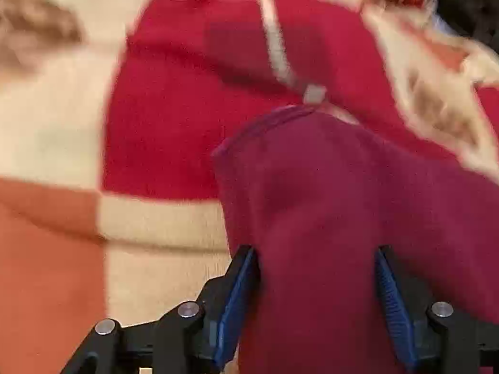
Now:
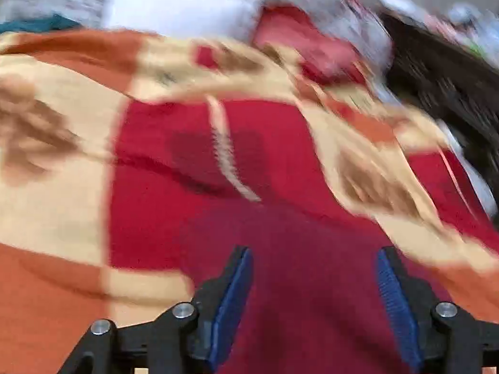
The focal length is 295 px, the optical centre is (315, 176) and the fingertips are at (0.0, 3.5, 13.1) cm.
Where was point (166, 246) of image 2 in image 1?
[188, 165]
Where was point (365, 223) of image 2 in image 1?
[434, 148]
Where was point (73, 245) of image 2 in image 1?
[62, 166]
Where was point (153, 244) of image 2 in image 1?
[170, 163]
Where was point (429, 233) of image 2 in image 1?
[493, 173]
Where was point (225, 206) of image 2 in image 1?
[271, 111]
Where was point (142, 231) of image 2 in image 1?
[157, 144]
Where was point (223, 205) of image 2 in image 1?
[269, 109]
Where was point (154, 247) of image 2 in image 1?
[174, 165]
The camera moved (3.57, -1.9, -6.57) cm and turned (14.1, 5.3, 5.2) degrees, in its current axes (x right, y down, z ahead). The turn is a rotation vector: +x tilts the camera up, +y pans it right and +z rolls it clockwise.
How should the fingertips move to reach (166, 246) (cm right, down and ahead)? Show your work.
Match in image 1: (188, 165)
Lens distortion: too large to triangulate
Depth ≈ 19.2 cm
Right of the camera ≈ -10.9 cm
Down from the camera ≈ 5.1 cm
From the fingertips = (right, down, depth) - fingertips = (-10.9, 5.1, 19.2) - (0.0, 3.5, 13.1) = (-10.9, 1.6, 6.1) cm
Between the fingers? no
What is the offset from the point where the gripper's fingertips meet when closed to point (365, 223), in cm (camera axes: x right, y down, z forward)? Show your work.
Match in image 1: (434, 148)
Lens distortion: too large to triangulate
Depth ≈ 29.7 cm
Right of the camera = (x - centre x) · depth / focal length = (365 - 315) · 29.7 / 295 = 5.0 cm
Down from the camera = (y - centre y) · depth / focal length = (223 - 176) · 29.7 / 295 = 4.7 cm
From the fingertips = (right, down, depth) - fingertips = (5.0, 4.7, 29.7) - (0.0, 3.5, 13.1) = (5.0, 1.2, 16.6) cm
Between the fingers? no
